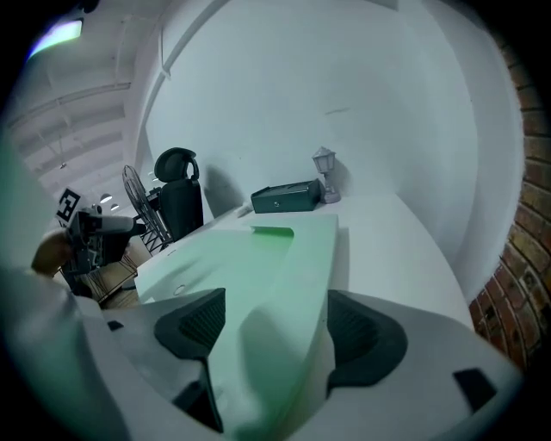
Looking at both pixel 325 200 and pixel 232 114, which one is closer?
pixel 325 200

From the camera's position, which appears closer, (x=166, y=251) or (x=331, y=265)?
(x=331, y=265)

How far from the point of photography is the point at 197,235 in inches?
18.61

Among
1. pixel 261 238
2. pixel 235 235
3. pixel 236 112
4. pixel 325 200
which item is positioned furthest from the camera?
pixel 236 112

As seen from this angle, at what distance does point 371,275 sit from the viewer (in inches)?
5.69

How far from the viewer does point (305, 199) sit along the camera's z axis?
391 millimetres

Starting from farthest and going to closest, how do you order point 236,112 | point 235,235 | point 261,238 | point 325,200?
point 236,112 → point 325,200 → point 235,235 → point 261,238

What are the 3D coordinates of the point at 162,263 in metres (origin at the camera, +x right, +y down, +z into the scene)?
(-0.347, 0.124, 0.312)

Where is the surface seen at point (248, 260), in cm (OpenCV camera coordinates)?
(-3.9, 5.3, 17.9)

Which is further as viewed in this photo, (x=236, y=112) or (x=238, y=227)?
(x=236, y=112)

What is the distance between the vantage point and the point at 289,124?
0.42 metres

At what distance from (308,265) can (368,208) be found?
292 millimetres

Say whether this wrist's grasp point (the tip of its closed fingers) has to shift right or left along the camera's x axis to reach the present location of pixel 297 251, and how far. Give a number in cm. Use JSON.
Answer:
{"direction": "right", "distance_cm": 3.8}

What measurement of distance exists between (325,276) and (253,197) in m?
0.42

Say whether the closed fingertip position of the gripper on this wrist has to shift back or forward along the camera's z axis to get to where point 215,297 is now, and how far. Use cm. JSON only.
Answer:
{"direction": "back", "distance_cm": 3.4}

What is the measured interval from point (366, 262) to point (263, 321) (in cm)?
16.3

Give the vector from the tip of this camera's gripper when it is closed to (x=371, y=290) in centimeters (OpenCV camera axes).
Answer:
(12.2, 2.8, 1.9)

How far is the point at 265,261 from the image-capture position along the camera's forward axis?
168 mm

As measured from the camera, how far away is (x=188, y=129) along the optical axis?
696mm

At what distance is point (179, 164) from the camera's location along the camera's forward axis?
0.53 metres

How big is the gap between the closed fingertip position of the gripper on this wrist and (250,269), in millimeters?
60

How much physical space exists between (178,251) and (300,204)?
0.43m

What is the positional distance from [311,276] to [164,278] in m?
0.25

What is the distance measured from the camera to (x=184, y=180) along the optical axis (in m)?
0.53

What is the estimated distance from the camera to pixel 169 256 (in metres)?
0.35

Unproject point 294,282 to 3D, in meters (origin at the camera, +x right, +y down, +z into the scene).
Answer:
(0.020, 0.065, 0.134)

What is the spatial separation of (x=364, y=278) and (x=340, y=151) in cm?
41.4
